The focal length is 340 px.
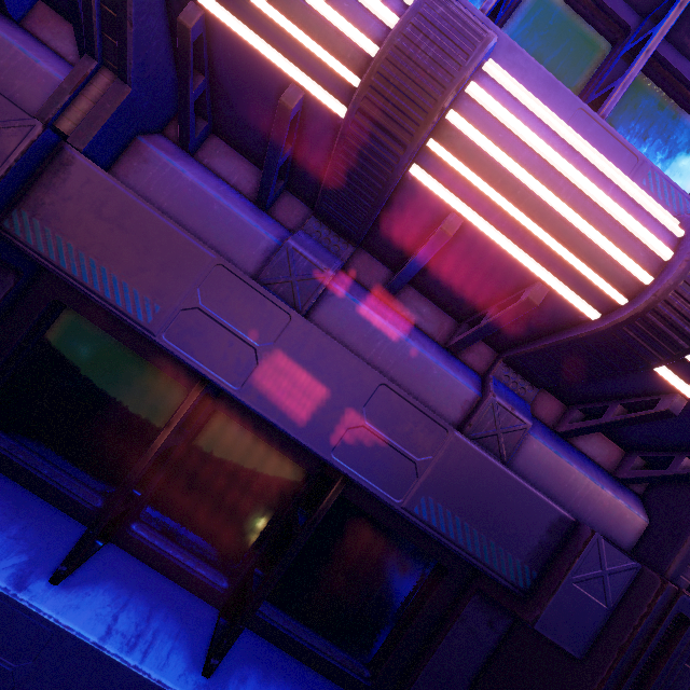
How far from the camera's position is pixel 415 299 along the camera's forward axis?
274cm

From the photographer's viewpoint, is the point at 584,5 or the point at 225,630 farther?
the point at 584,5

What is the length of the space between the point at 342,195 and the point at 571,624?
3.18 meters

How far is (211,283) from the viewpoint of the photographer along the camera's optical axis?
7.02 ft

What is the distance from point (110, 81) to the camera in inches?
83.4

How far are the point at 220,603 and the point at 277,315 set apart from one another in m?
2.31

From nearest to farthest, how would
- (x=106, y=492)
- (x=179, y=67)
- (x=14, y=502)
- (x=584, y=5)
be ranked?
(x=179, y=67)
(x=14, y=502)
(x=106, y=492)
(x=584, y=5)

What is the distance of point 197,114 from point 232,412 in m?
2.18

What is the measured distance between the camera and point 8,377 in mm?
2654

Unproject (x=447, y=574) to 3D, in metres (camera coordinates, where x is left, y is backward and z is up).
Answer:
(-0.86, -2.87, -1.90)

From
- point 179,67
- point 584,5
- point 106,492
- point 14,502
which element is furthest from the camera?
point 584,5

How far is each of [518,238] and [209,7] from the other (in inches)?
80.8

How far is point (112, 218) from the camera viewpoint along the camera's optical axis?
2.08 metres

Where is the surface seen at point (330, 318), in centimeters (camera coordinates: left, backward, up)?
(11, -250, 19)

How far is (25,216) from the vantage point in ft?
6.66

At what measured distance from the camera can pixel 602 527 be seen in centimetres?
273

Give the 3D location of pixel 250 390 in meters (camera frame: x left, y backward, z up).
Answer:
(0.59, -2.17, -0.29)

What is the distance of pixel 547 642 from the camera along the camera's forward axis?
2502 millimetres

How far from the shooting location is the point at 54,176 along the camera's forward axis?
6.71ft

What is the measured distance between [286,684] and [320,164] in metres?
3.72

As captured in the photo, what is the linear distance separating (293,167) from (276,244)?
0.54 metres

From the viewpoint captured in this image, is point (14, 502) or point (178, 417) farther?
point (14, 502)
